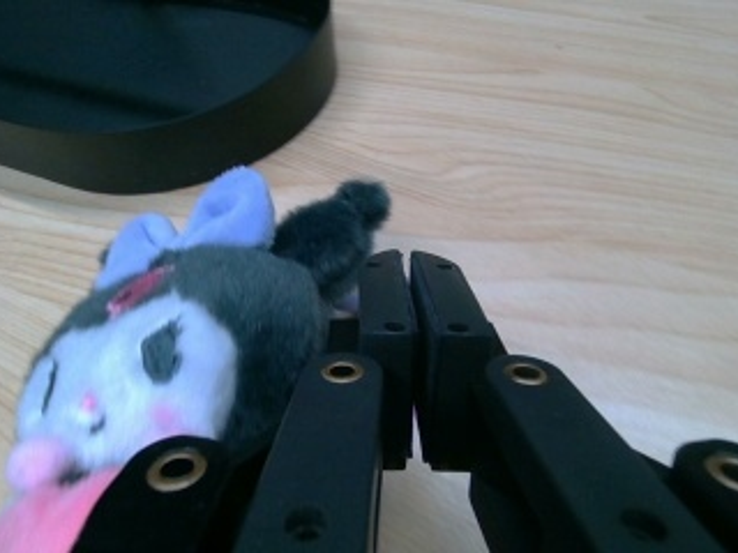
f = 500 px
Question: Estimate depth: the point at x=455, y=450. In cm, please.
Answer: 8.0 centimeters

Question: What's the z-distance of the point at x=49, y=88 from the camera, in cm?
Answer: 24.6 centimeters

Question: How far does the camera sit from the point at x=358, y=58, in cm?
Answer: 24.4 centimeters

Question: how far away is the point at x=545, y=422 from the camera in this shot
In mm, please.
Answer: 62 millimeters

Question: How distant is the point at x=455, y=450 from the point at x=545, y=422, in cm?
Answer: 2.2 centimeters

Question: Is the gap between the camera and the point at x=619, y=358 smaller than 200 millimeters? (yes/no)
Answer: yes

